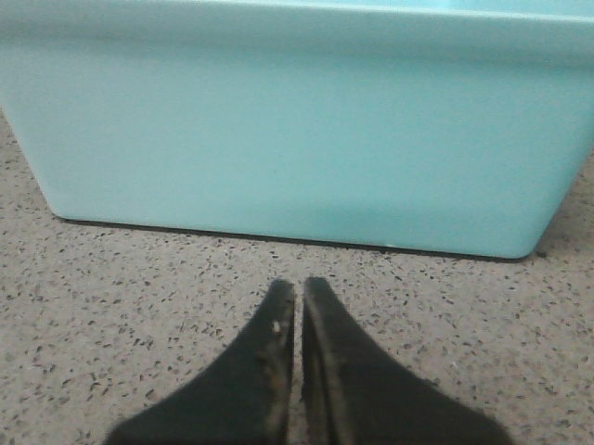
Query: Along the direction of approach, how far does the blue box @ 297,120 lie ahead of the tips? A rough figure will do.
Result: 3 in
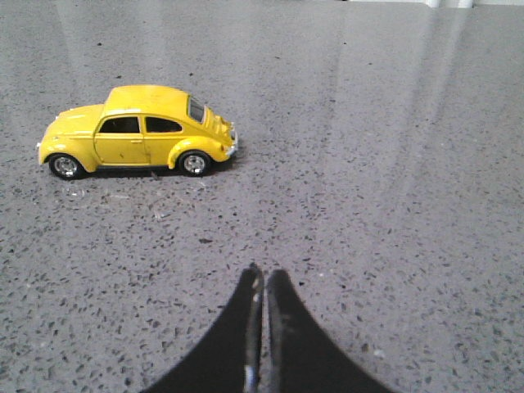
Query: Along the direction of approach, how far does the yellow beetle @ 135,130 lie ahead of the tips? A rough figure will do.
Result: 4 in
